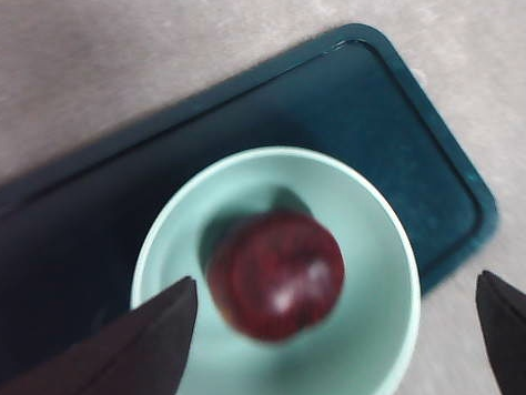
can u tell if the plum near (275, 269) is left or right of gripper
Left.
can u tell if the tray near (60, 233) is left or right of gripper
Left.
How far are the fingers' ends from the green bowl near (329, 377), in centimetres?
12.9 centimetres from the fingertips.
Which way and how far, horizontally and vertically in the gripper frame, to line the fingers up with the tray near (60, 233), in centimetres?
The sideways and vertical offset from the gripper's axis to the tray near (60, 233) is 13.4 centimetres to the left and 4.4 centimetres down.
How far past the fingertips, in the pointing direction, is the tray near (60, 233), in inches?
Roughly 4.4 inches ahead of the tips.
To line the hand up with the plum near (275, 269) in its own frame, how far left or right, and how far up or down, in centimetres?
The in-plane displacement from the gripper axis to the plum near (275, 269) amounts to 2.9 centimetres to the left and 4.9 centimetres down.
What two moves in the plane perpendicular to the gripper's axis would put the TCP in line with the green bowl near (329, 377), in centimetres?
Go 0.6 centimetres to the left and 10.1 centimetres down.
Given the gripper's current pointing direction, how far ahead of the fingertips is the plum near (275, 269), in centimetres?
That'd be 8.7 centimetres.
